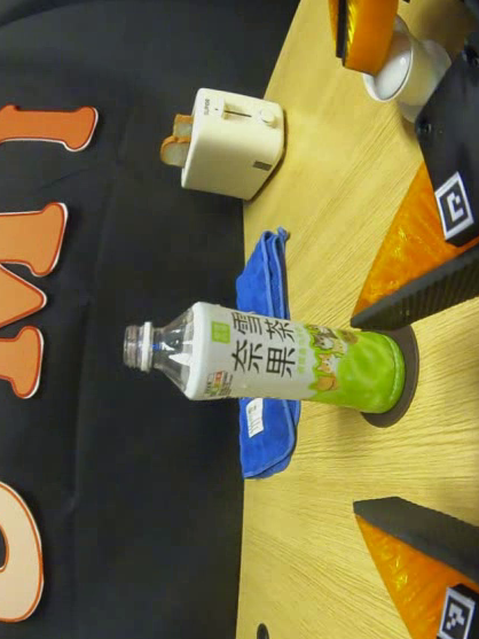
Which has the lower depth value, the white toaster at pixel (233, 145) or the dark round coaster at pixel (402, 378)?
the dark round coaster

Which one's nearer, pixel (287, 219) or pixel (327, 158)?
pixel (327, 158)

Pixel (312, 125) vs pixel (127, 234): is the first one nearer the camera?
yes

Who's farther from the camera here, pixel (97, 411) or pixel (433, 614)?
pixel (97, 411)

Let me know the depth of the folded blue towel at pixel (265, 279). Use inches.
20.9in

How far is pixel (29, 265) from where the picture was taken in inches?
22.0in

